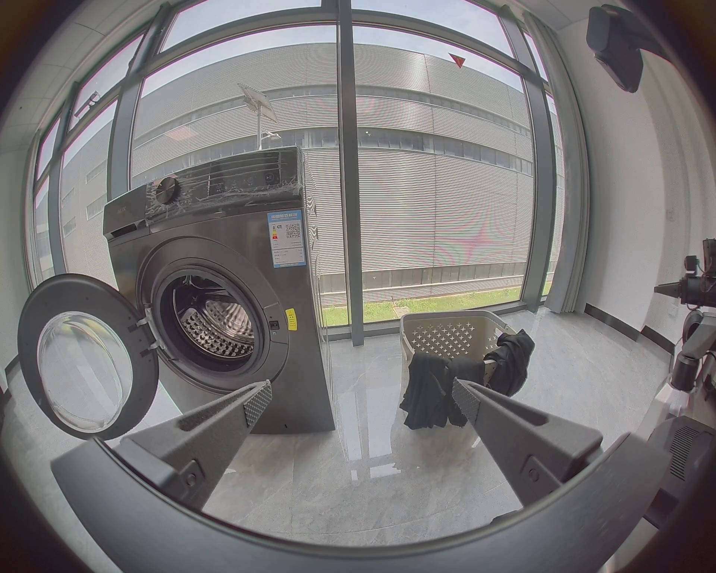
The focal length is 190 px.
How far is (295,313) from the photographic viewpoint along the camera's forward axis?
1.362 feet

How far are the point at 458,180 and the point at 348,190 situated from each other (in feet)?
2.298

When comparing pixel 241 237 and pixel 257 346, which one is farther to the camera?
pixel 257 346

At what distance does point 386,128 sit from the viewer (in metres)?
0.844

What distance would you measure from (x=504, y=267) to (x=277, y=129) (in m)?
1.717

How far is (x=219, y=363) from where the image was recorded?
0.492 meters

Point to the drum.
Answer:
(215, 322)

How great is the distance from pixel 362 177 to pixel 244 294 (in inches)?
33.11

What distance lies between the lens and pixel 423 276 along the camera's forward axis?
1177 millimetres

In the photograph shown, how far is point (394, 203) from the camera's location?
39.27 inches

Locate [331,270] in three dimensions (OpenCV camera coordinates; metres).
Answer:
(-0.139, -0.087, 1.037)

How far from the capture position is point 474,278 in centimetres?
124.0

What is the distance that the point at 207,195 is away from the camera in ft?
0.984

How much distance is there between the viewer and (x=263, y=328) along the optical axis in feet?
1.392

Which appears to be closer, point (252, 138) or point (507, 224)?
point (252, 138)

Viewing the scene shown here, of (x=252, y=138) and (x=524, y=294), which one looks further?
(x=524, y=294)

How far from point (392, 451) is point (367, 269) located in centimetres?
87.3

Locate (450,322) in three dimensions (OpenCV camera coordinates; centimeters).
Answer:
(35.3, 13.6, 69.2)
